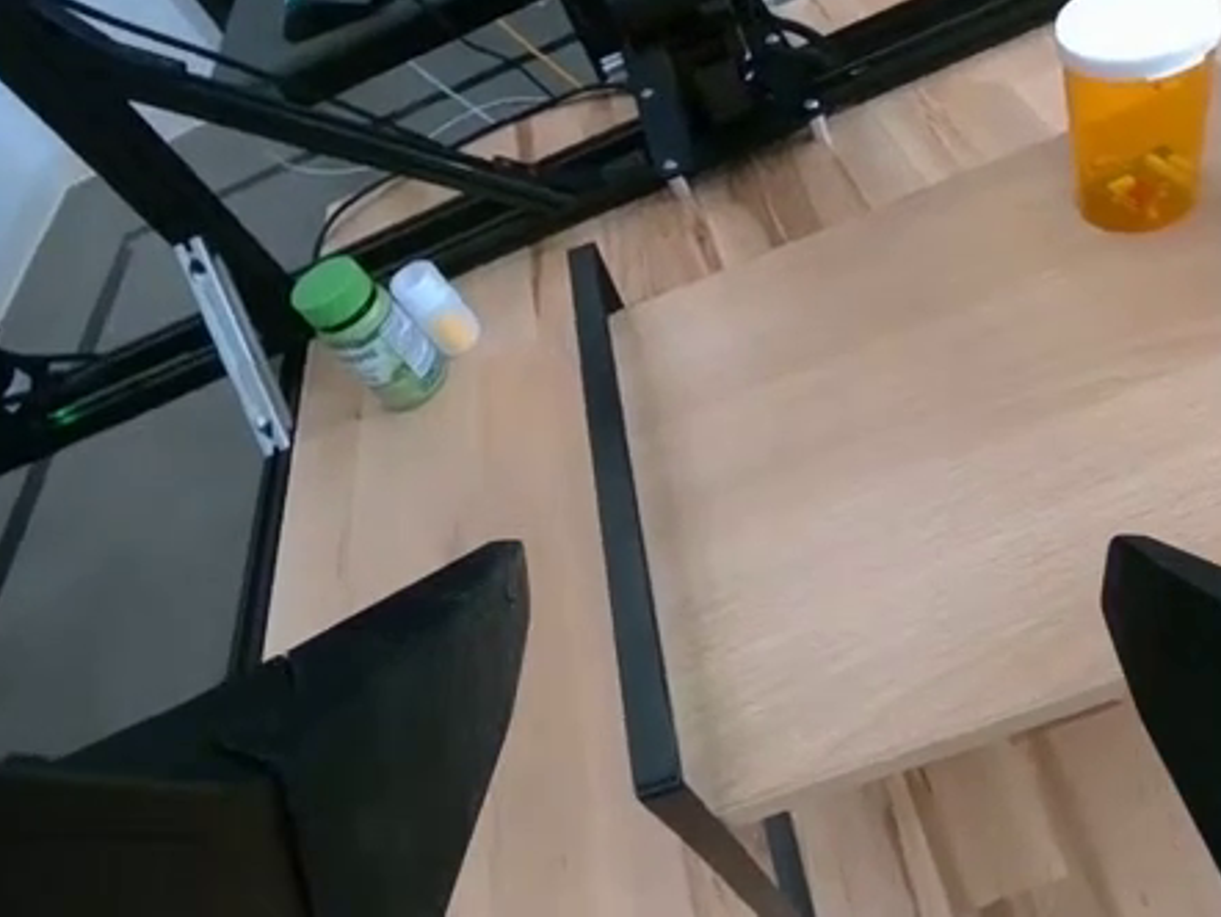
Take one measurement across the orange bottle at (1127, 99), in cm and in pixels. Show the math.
Actual size: about 4.0 cm
Edges: (1067, 99), (1211, 99)
Size in the image = 1211 - 1067 = 144 px
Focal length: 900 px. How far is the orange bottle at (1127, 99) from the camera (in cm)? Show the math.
Distance from the camera = focal length * actual size / size in the image = 900 * 4.0 / 144 = 25.0 cm
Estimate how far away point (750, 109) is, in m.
0.631
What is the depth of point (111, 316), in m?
2.619
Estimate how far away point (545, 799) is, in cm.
39.1
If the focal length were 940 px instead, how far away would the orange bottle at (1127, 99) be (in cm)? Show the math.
Distance from the camera = focal length * actual size / size in the image = 940 * 4.0 / 144 = 26.1 cm
